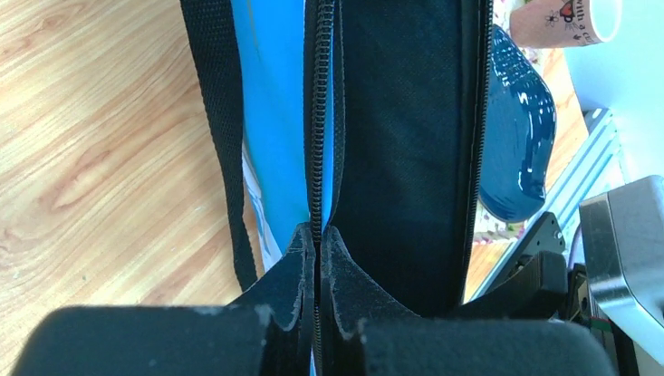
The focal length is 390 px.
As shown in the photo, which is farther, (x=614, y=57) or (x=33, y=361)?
(x=614, y=57)

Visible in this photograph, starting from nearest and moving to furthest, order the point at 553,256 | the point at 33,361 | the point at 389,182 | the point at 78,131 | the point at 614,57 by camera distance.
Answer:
the point at 33,361, the point at 553,256, the point at 389,182, the point at 78,131, the point at 614,57

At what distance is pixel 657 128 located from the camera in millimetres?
581

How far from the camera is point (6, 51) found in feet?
0.707

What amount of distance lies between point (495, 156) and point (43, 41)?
1.361 feet

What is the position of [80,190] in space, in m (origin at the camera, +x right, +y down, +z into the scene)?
(-0.160, 0.002, 0.242)

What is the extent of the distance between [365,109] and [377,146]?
20 mm

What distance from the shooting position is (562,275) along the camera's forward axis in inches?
6.55

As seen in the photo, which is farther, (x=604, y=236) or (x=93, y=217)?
(x=93, y=217)

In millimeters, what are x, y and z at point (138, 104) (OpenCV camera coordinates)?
(-129, -55, 255)

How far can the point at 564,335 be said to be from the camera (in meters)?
0.033

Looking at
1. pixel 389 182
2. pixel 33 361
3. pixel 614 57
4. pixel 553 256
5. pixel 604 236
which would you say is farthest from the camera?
pixel 614 57

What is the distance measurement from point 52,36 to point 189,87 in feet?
0.274

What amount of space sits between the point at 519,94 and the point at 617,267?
36.4 cm

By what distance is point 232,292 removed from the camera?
0.305 metres

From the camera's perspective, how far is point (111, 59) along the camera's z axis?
244 mm

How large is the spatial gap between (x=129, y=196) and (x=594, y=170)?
0.634m

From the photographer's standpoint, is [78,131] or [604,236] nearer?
[604,236]

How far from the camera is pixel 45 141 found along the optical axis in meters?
0.230

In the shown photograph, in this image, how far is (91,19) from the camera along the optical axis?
0.236 meters

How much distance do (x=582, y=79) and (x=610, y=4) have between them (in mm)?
229

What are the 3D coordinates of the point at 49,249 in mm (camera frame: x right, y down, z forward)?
(-176, 38, 236)

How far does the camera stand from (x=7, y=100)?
8.58 inches
